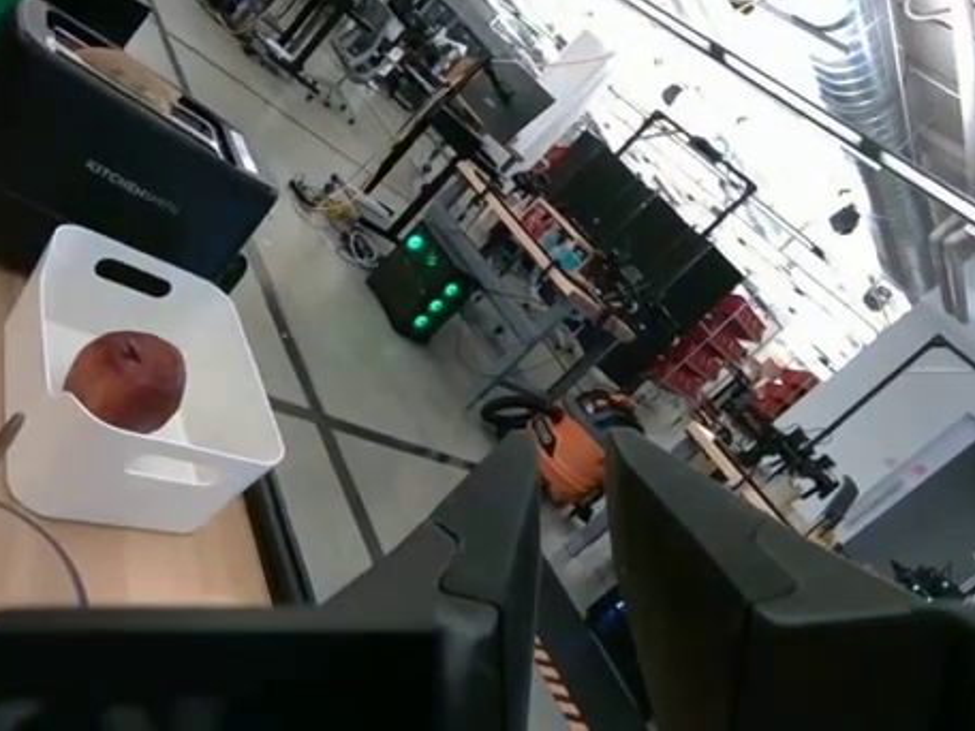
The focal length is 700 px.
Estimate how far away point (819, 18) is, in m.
3.127
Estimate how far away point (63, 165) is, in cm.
49.6
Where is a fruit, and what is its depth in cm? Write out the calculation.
Position in the image: (127, 375)
Opposite edges: (80, 353), (179, 403)
Size in pixels = sqrt((179 - 80)^2 + (403 - 353)^2) = 111 px
Actual size ≈ 6.6 cm
Distance from the camera = focal length * actual size / size in pixels = 700 * 6.6 / 111 = 41.6 cm
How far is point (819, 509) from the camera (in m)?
2.936
